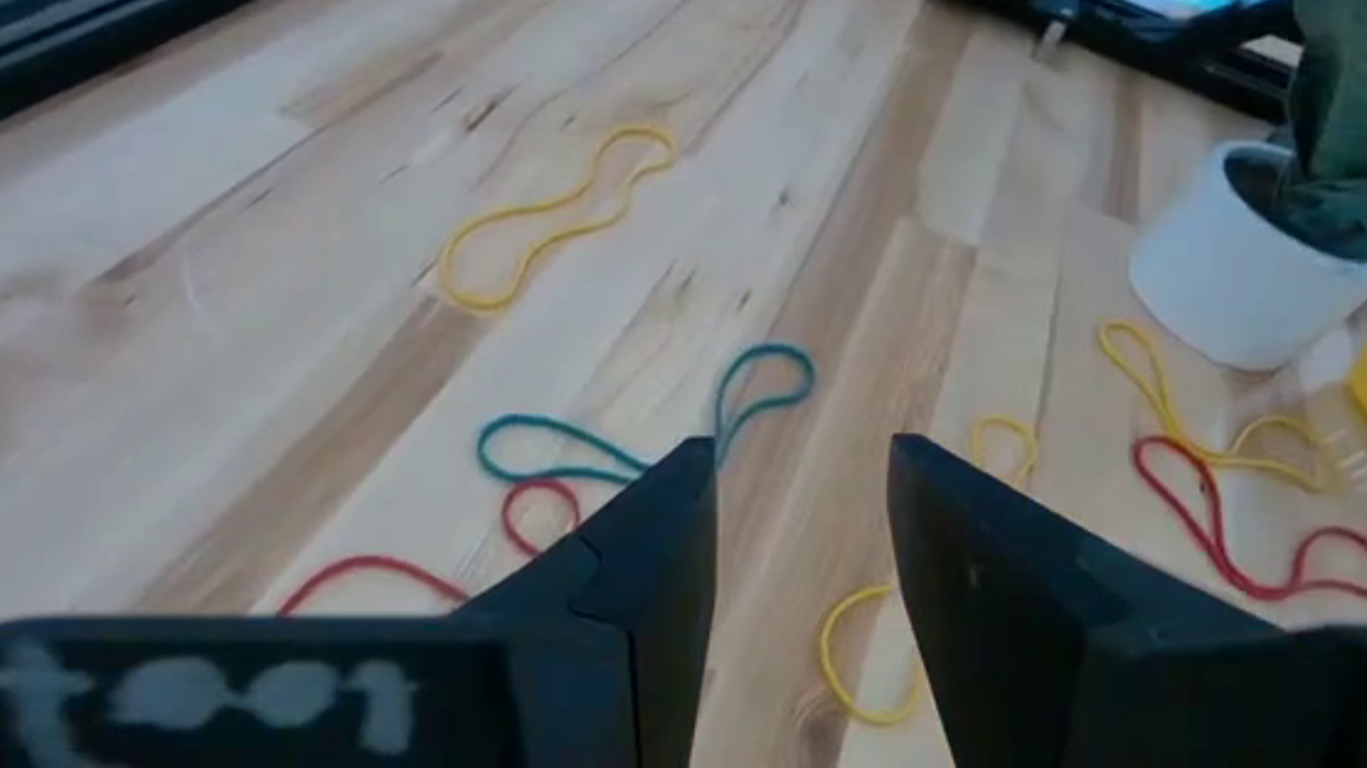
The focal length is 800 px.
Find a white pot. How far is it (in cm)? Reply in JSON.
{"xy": [1245, 291], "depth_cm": 38.0}
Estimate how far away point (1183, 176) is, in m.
0.522
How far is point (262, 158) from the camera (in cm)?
34.6
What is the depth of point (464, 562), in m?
0.253
